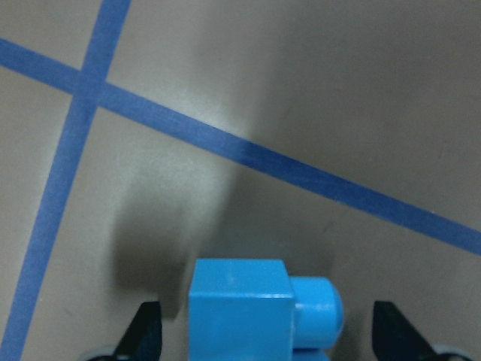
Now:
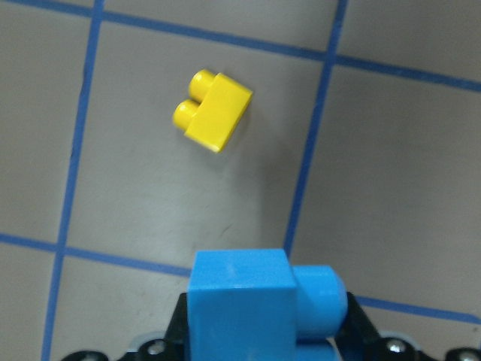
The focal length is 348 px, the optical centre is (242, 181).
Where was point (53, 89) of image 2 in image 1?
out of view
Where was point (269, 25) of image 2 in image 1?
out of view
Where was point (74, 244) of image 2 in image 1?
[133, 89]
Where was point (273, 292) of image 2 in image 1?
moved
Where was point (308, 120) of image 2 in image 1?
out of view
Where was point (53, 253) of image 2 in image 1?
[70, 103]
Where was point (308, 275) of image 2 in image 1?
moved
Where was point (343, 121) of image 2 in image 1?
out of view
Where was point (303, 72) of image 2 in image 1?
out of view
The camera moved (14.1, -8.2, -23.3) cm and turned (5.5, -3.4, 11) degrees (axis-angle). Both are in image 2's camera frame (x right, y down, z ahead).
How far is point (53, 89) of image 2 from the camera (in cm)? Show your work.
Same point in image 1: out of view, so can't triangulate
Depth by eye ≈ 35.4 cm
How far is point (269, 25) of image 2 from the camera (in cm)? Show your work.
Same point in image 1: out of view, so can't triangulate
Depth by eye ≈ 34.8 cm
